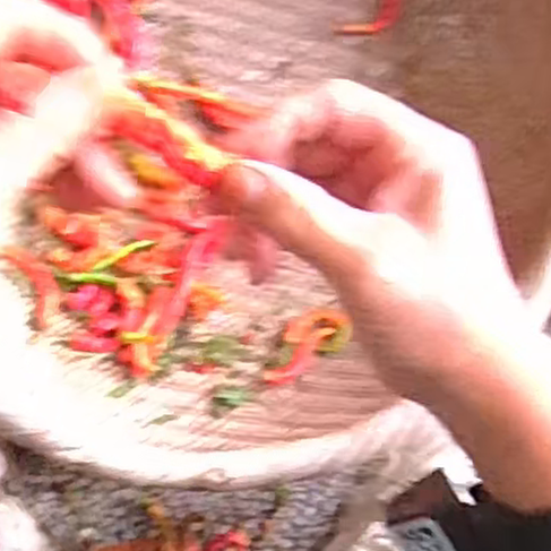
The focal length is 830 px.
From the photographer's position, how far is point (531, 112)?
60.2 cm

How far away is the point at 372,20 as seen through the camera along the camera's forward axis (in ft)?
2.21

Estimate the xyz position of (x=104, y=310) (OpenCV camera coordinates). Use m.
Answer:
(-0.126, 0.026, 0.614)

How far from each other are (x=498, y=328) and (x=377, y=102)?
85 millimetres

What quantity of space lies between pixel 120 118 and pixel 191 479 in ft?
1.05

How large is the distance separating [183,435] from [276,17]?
1.104 feet

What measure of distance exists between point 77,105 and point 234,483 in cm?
34.0

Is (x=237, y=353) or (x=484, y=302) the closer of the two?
(x=484, y=302)

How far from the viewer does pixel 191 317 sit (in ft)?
2.10

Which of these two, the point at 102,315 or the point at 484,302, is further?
the point at 102,315

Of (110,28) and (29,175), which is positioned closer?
(29,175)

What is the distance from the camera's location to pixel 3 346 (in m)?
0.56

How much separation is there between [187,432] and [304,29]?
33.1 centimetres

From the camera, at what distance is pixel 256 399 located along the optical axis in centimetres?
61.1

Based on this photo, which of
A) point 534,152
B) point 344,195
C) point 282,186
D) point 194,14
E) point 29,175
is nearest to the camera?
point 29,175

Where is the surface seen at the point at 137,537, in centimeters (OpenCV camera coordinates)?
(-10.8, 20.5, 64.1)

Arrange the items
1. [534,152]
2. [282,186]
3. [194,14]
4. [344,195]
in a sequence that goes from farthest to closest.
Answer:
[194,14] > [534,152] > [344,195] > [282,186]

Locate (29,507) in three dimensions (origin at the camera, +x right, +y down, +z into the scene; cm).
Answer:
(-18.8, 17.8, 62.9)

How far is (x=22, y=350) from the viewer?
573 millimetres

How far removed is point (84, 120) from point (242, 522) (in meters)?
0.47

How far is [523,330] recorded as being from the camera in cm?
27.9

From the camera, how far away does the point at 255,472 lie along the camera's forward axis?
1.723 ft

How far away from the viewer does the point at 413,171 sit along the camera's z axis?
0.869 ft
